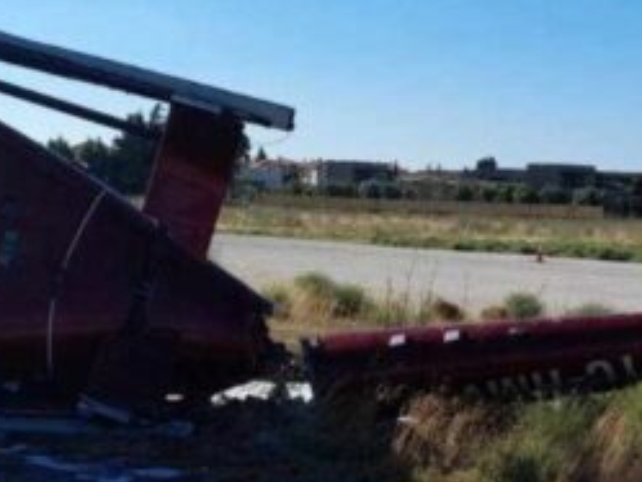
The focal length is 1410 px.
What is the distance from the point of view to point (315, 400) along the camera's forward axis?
853 centimetres

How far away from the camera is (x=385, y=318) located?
16.0m

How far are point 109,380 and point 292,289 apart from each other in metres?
10.5

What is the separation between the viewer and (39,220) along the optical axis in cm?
827

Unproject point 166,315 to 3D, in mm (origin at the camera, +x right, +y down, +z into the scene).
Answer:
(-915, 447, 8390)

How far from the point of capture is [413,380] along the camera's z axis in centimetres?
846

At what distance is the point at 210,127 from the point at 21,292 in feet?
5.58

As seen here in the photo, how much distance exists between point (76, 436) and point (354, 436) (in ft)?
5.48

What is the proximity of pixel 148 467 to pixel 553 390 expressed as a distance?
2.48 meters

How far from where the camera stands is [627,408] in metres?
8.11

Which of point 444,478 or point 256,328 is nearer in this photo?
point 444,478

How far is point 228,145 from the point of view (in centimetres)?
912

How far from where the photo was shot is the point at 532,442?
291 inches

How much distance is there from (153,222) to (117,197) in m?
0.27

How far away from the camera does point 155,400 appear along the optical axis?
27.4 ft

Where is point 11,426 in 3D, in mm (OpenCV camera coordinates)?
(-1797, 1083, 8224)

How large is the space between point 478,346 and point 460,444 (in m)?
0.87

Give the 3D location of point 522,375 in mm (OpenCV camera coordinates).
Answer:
(1216, 811, 8441)

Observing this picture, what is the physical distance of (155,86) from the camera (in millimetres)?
8939
